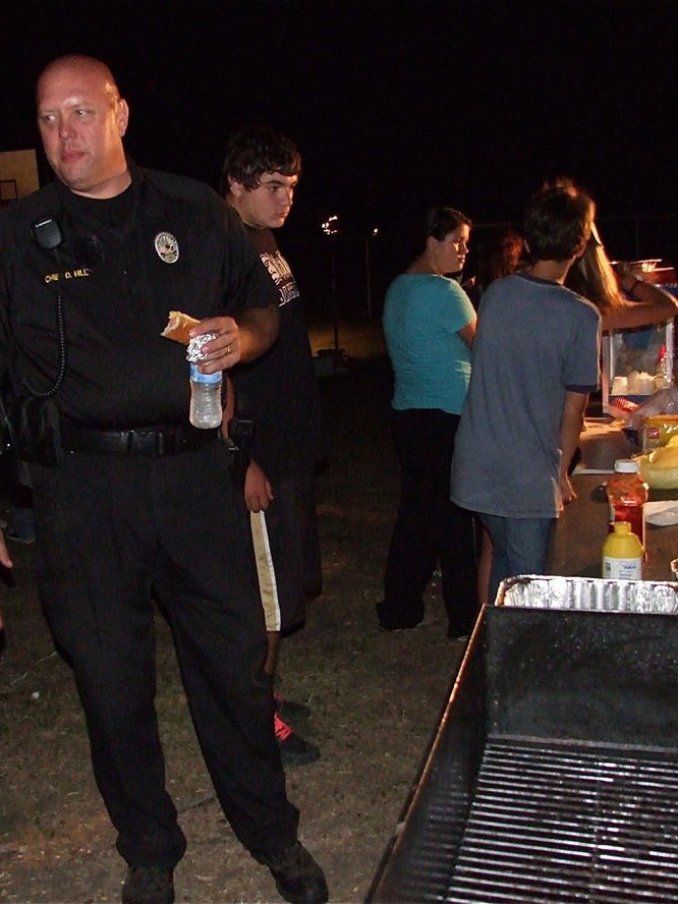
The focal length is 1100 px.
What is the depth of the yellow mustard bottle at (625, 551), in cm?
322.3
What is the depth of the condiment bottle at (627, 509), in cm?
373.2
